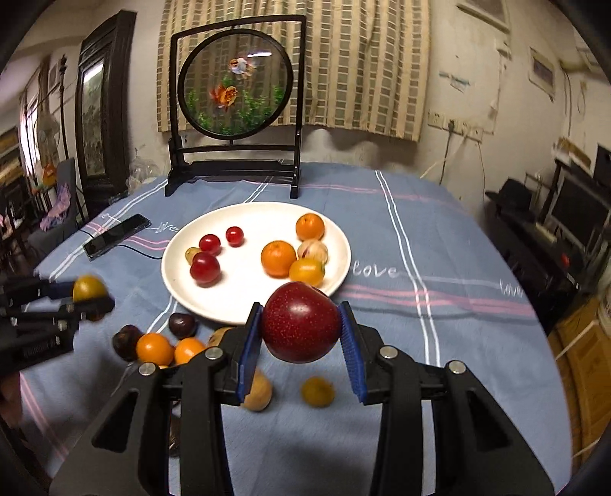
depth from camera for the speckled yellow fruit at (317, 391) About 16.5 centimeters.
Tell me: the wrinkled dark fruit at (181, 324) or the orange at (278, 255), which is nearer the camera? The wrinkled dark fruit.
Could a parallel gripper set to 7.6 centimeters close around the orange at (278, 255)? Yes.
